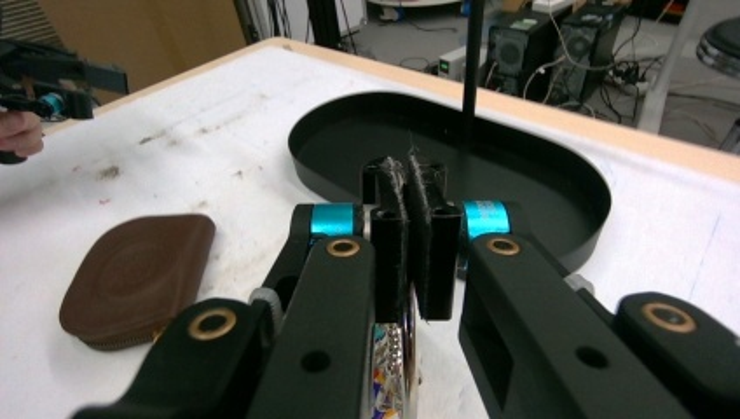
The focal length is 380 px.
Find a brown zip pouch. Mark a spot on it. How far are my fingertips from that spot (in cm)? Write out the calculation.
Where the fingertips would meet: pixel (399, 231), depth: about 11.2 cm
Brown zip pouch: pixel (140, 273), depth: about 26.6 cm
Ahead = object depth - fingertip depth = 26.6 - 11.2 = 15.4 cm
Right of the fingertips: about -17.1 cm
Down from the fingertips: about 3.9 cm
Straight-line distance = sqrt(ahead^2 + right^2 + down^2) = sqrt(15.4^2 + (-17.1)^2 + 3.9^2) = 23.3 cm
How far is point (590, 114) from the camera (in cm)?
152.7
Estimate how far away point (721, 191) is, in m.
0.302
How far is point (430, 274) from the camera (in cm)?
9.0
